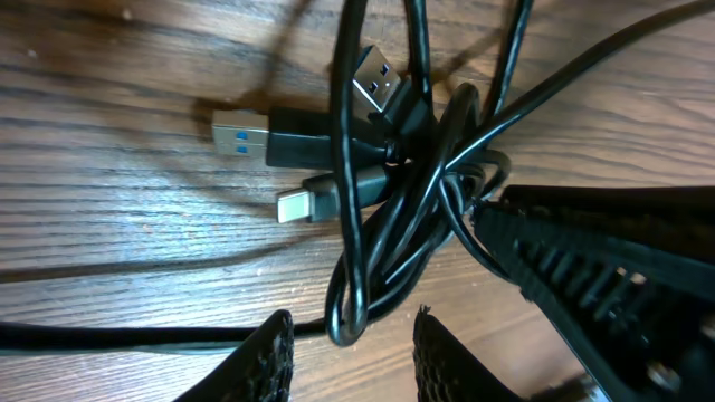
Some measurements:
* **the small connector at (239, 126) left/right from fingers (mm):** 28 left
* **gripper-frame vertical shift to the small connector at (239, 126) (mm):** 50 up
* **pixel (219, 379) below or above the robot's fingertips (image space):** below
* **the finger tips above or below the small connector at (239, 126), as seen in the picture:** below
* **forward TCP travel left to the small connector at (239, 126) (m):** 0.02
